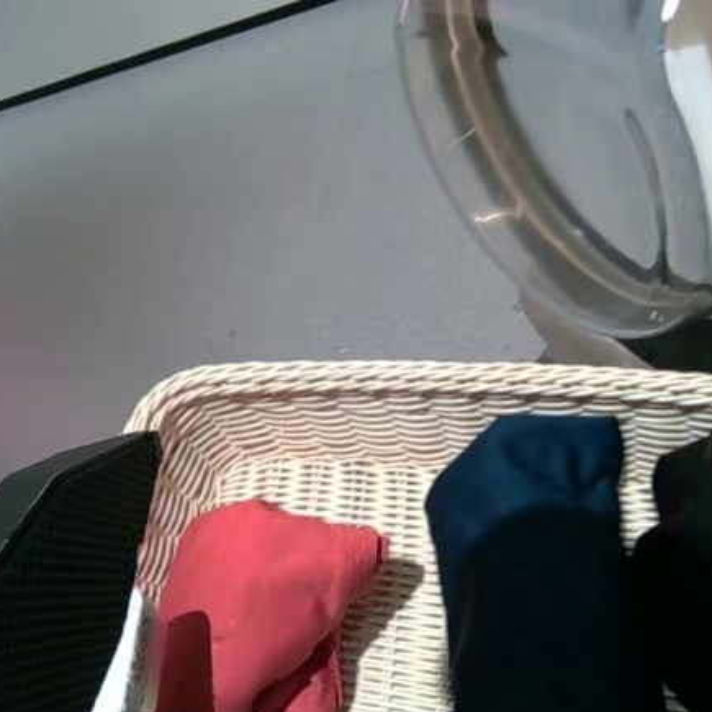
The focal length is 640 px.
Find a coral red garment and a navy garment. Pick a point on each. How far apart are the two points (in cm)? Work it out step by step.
Coral red garment: pixel (264, 580), depth ≈ 28.2 cm
Navy garment: pixel (555, 688), depth ≈ 24.5 cm
Gap in the image plane ≈ 12.3 cm
Depth gap = 28.2 - 24.5 = 3.7 cm
Distance = √(gap in the image plane² + depth gap²) = √(12.3² + 3.7²) = 12.8 cm
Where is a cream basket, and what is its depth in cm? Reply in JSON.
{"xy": [334, 441], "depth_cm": 36.0}
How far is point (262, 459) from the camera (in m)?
0.374
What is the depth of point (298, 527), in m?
0.295
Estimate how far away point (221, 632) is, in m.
0.271
